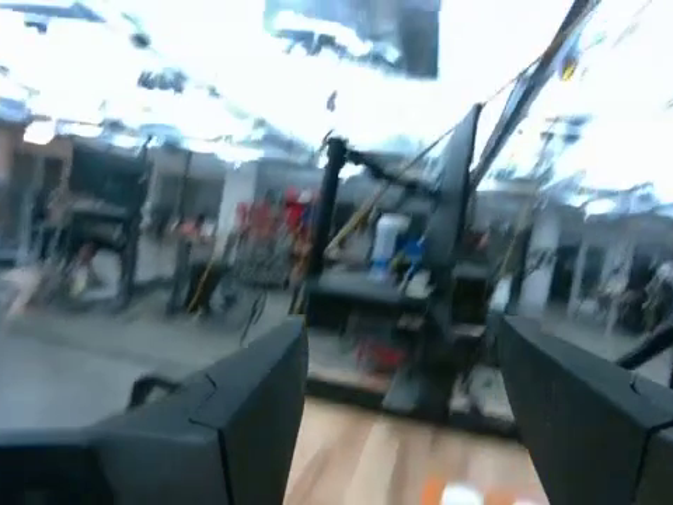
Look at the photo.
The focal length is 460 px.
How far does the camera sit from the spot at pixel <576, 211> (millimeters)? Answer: 3550 millimeters
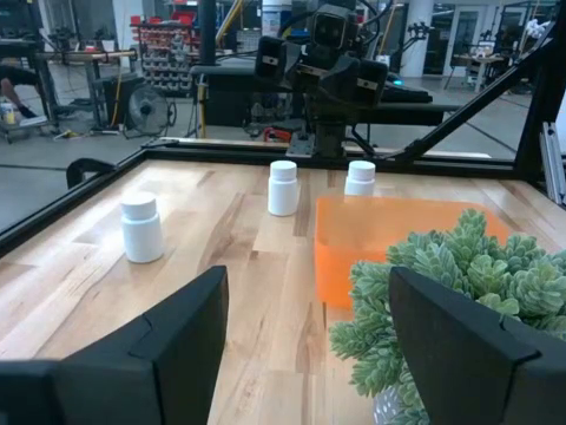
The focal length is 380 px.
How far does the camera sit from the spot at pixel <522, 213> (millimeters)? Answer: 576 millimeters
